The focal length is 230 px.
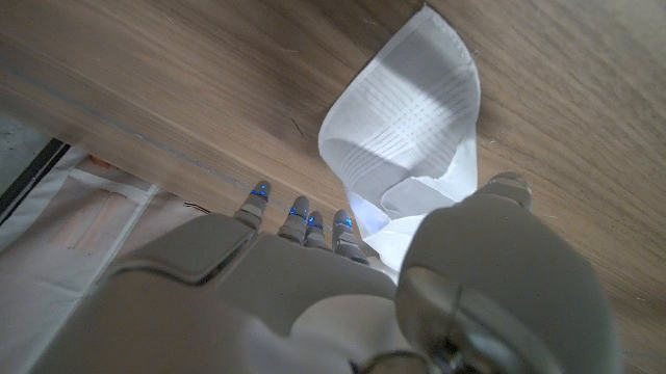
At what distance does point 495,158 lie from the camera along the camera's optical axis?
16.1cm

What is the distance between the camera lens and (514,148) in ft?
0.492

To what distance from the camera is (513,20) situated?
0.099 m

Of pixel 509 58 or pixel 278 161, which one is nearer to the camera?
pixel 509 58

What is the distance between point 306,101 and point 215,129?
0.431 ft

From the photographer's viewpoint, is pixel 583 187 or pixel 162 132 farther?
pixel 162 132

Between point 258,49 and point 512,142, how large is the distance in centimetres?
17.3

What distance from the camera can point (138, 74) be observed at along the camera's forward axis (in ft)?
0.706

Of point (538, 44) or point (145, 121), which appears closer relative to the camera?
point (538, 44)

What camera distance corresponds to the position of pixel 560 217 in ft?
0.627

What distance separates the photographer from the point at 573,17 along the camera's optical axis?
0.093m

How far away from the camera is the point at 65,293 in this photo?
16.72 inches

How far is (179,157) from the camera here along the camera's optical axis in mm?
342

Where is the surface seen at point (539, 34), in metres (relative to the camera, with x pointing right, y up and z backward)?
(0.092, 0.063, -0.100)

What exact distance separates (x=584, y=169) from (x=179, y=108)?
34.1 centimetres

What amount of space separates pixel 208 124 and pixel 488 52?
0.808ft

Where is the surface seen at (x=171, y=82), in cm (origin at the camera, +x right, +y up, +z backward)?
(-14.4, 9.3, -21.1)
